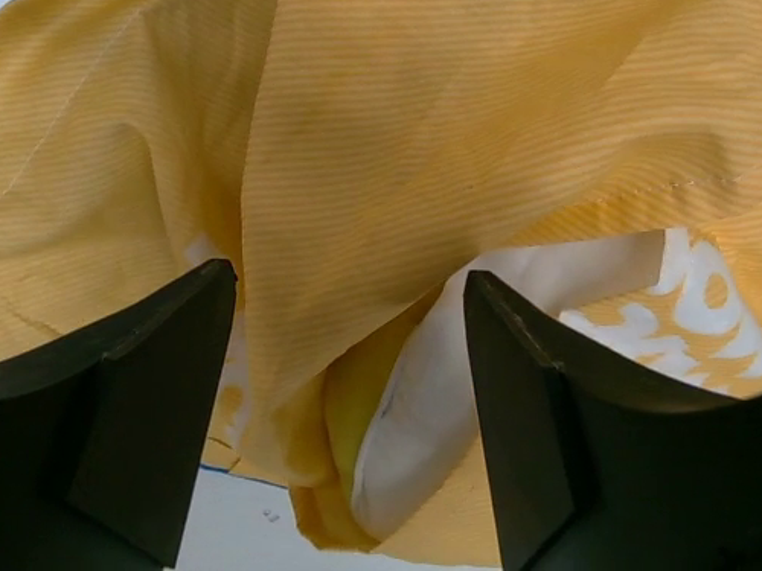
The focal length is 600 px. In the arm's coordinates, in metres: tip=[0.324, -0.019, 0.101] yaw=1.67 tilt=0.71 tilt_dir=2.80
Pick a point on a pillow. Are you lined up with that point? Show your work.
Pillow: pixel (454, 396)
Where the gripper would land if it went straight down: (340, 272)
Error right in the picture ≈ 0.032 m
Error up in the picture ≈ -0.040 m
Picture right, in the arm's axes = (cos(yaw), sin(yaw)) = (cos(1.67), sin(1.67)) = (-0.099, 0.995)
Picture up, in the arm's axes = (-sin(yaw), cos(yaw)) = (-0.995, -0.099)
Move = error right × picture right + error up × picture up = 0.032 × (-0.099, 0.995) + (-0.040) × (-0.995, -0.099) = (0.037, 0.036) m
Goal = tip + move = (0.324, -0.019) + (0.037, 0.036) = (0.361, 0.017) m
Length of the move = √(0.037² + 0.036²) = 0.052 m
Lined up (within 0.02 m)? 0.052 ≥ 0.02, so no
